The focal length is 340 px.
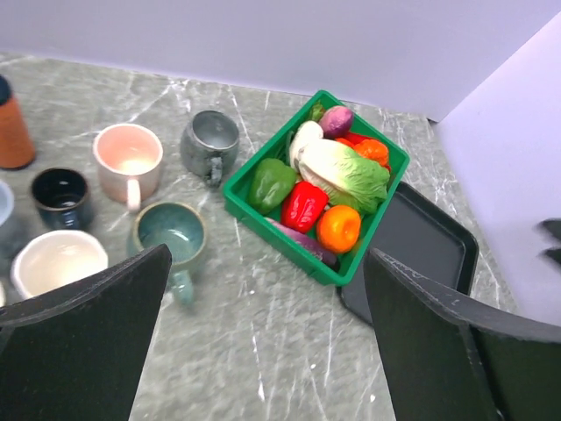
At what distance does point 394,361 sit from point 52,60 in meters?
0.726

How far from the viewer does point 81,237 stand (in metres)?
0.372

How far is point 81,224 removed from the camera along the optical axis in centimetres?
46.4

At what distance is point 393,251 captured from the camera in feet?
2.218

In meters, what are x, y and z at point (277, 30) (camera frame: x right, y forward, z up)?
(-0.004, 0.647, 0.346)

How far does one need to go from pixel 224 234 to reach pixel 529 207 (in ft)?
2.221

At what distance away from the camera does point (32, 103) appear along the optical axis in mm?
546

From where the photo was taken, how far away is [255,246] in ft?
1.875

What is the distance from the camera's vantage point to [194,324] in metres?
0.478

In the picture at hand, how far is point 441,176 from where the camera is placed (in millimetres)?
852

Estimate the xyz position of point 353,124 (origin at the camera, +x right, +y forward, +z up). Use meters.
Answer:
(0.161, 0.744, 0.191)

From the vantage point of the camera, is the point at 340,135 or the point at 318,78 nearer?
the point at 340,135

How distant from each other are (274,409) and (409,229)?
0.446 metres

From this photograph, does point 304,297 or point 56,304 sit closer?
point 56,304

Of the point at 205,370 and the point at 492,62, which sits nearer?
the point at 205,370

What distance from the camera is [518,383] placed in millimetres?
56

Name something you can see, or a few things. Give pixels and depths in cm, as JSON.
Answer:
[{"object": "dark blue cup", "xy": [60, 196], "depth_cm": 46.9}, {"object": "pink mug", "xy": [128, 160], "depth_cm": 51.8}, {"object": "white cup", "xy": [54, 263], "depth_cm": 38.1}, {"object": "teal mug", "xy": [173, 235], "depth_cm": 49.3}, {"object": "orange bottle", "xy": [13, 132], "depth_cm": 43.3}]

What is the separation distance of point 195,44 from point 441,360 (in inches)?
27.16
